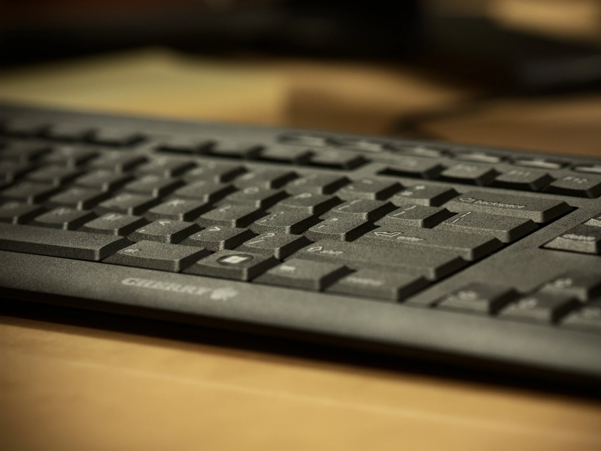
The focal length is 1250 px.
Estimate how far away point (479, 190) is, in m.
0.406
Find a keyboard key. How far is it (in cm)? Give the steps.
Position in the image: (383, 258)
Edges: (296, 252), (463, 266)
Size in pixels = √((463 - 296)² + (266 - 252)²) = 168 px
Real size ≈ 4.7 cm
Depth = focal length × real size / size in pixels = 1250 × 4.7 / 168 = 35.0 cm
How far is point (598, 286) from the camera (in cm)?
32.7
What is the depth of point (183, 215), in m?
0.397
